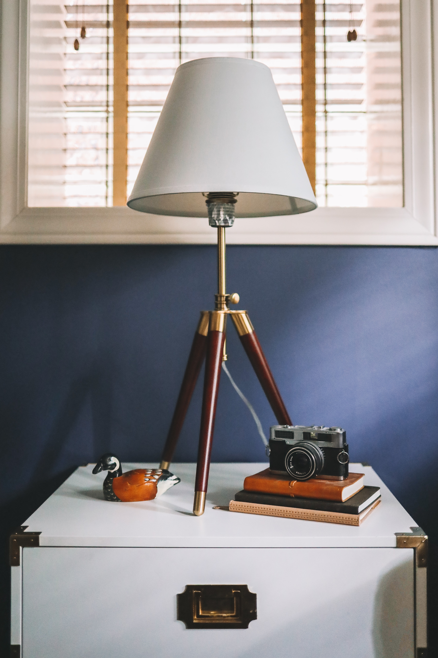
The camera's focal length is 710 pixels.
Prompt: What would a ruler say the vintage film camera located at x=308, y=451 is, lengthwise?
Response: 4.8in

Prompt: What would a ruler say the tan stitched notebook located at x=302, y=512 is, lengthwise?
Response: 7.7in

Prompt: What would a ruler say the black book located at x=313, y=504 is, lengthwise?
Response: 8.2in

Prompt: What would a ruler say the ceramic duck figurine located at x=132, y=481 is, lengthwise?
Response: 5.2in

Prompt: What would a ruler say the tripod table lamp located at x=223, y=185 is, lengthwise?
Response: 26.0in

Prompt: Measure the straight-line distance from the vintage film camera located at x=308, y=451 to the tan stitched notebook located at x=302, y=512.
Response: 3.5in

